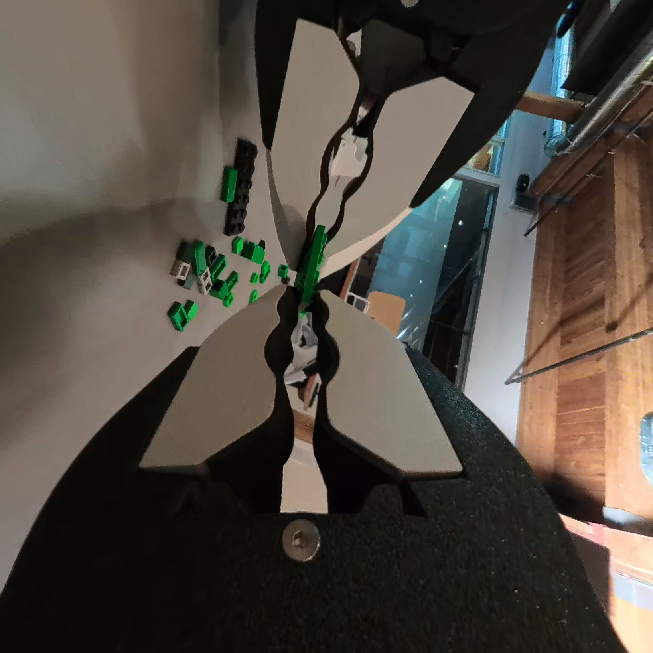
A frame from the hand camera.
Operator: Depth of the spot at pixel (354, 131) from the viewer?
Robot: roughly 5.4 inches
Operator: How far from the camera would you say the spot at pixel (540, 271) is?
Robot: roughly 186.7 inches
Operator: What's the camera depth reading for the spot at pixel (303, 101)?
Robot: roughly 4.4 inches
